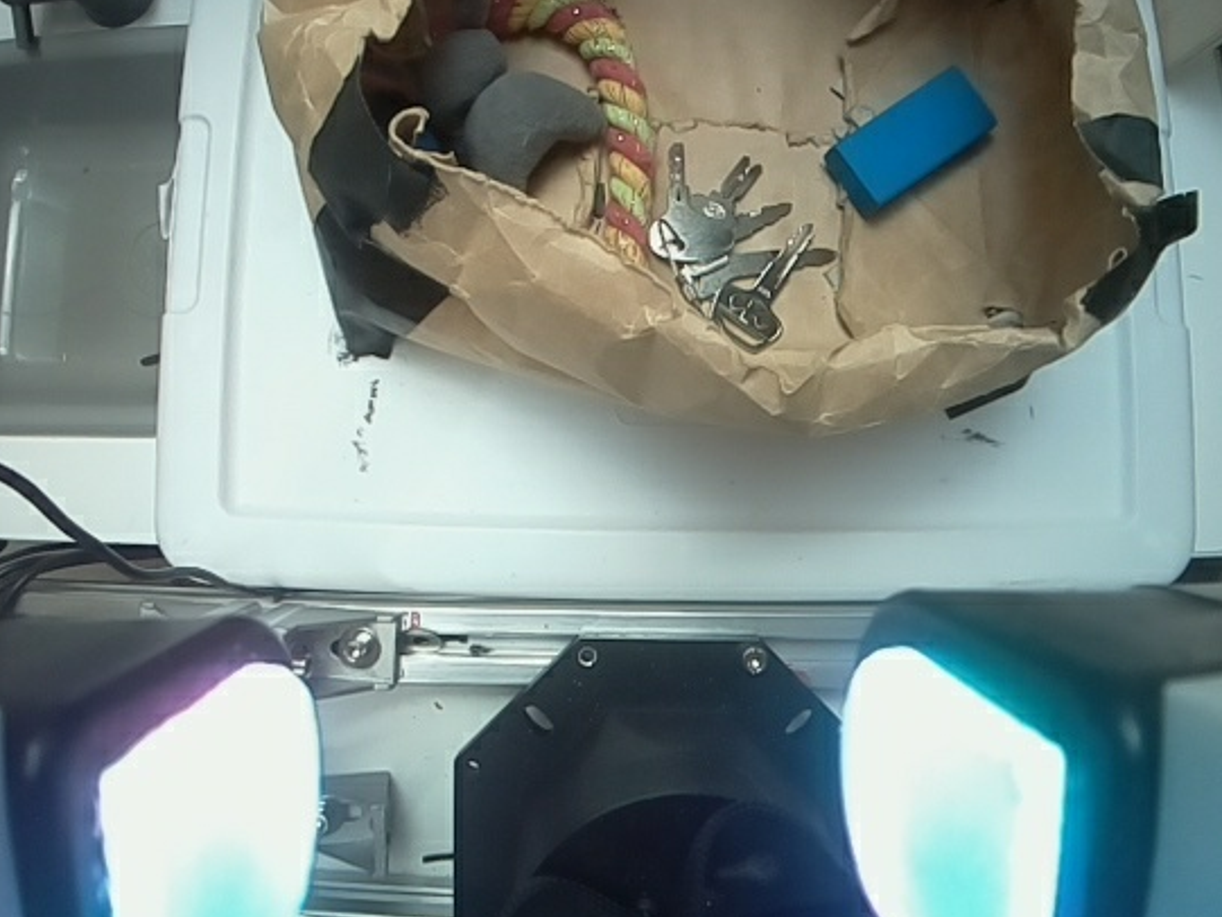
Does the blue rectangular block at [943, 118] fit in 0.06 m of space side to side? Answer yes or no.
Yes
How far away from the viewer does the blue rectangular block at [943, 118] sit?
27.6 cm
